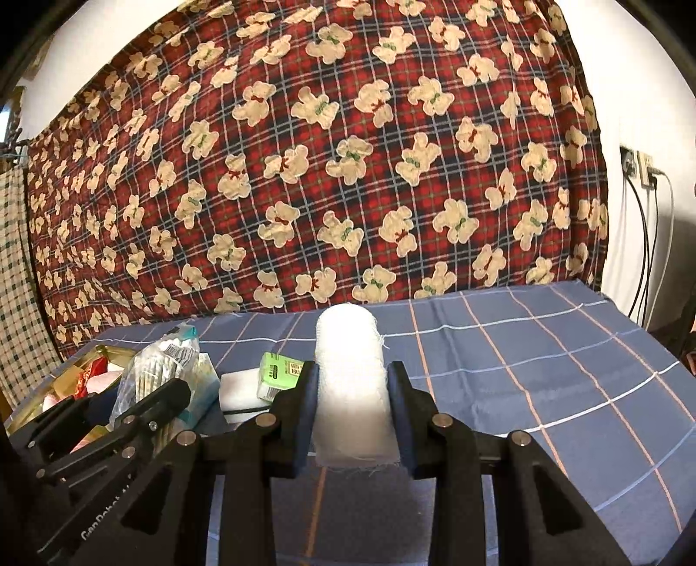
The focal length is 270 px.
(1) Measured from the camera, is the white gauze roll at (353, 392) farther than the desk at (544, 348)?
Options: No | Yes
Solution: No
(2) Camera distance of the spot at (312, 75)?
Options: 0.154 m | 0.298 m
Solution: 0.298 m
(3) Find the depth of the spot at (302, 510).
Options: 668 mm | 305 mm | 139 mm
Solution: 139 mm
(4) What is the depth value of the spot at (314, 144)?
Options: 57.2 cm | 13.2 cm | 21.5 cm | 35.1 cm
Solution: 35.1 cm
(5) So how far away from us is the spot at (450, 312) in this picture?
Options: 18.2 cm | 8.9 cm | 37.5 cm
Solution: 37.5 cm
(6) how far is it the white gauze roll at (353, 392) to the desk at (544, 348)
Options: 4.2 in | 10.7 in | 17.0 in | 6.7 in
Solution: 10.7 in
